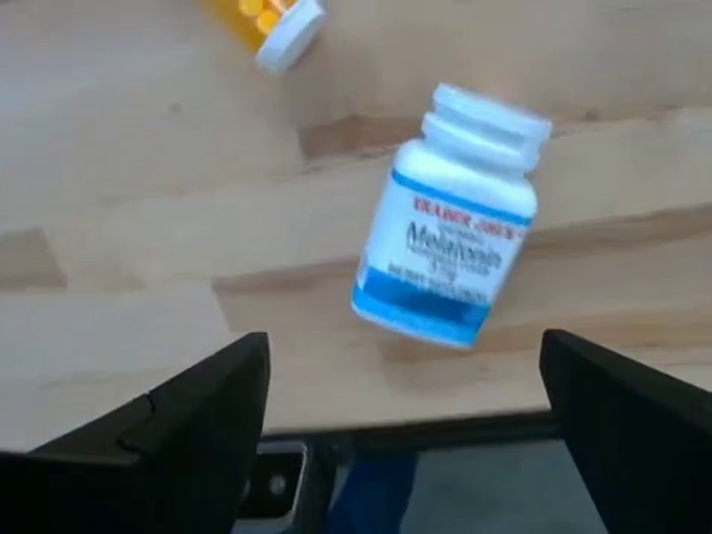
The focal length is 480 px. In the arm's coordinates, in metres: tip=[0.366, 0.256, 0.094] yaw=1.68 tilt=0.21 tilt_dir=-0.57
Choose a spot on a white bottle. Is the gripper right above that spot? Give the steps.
White bottle: pixel (454, 215)
Where the gripper would land: (421, 243)
Gap right in the picture ≈ 0.010 m
Gap up in the picture ≈ 0.010 m
Picture right, in the arm's axes = (cos(yaw), sin(yaw)) = (cos(1.68), sin(1.68)) = (-0.109, 0.994)
Picture up, in the arm's axes = (-sin(yaw), cos(yaw)) = (-0.994, -0.109)
Move = gap right × picture right + gap up × picture up = 0.010 × (-0.109, 0.994) + 0.010 × (-0.994, -0.109) = (-0.011, 0.009) m
Target = tip + move = (0.366, 0.256) + (-0.011, 0.009) = (0.355, 0.265) m
Length of the move = √((-0.011)² + 0.009²) = 0.014 m
Lined up (within 0.02 m)? 0.014 < 0.02, so yes
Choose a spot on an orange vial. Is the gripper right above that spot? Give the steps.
Orange vial: pixel (276, 24)
Where the gripper would land: (421, 243)
Gap right in the picture ≈ -0.048 m
Gap up in the picture ≈ 0.063 m
Picture right, in the arm's axes = (cos(yaw), sin(yaw)) = (cos(1.68), sin(1.68)) = (-0.109, 0.994)
Picture up, in the arm's axes = (-sin(yaw), cos(yaw)) = (-0.994, -0.109)
Move = gap right × picture right + gap up × picture up = -0.048 × (-0.109, 0.994) + 0.063 × (-0.994, -0.109) = (-0.057, -0.055) m
Target = tip + move = (0.366, 0.256) + (-0.057, -0.055) = (0.309, 0.201) m
Length of the move = √((-0.057)² + (-0.055)²) = 0.079 m
Lined up (within 0.02 m)? 0.079 ≥ 0.02, so no
